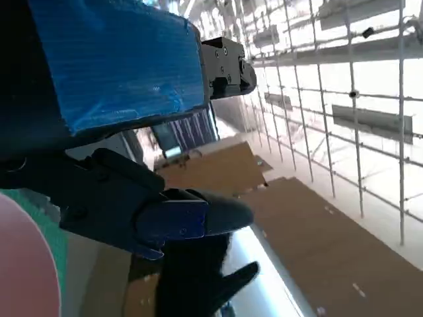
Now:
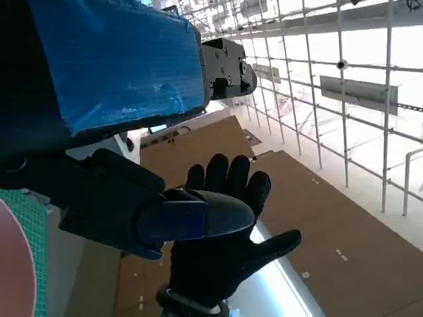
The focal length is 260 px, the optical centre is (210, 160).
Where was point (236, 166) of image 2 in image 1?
moved
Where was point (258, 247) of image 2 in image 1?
moved
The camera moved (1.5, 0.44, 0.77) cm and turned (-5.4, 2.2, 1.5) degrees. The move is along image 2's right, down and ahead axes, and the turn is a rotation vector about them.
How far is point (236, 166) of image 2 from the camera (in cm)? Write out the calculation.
Same point in image 1: it moved, so can't triangulate
Depth ≈ 30.1 cm
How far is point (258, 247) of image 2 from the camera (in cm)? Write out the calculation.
Same point in image 1: it moved, so can't triangulate
Depth ≈ 28.4 cm
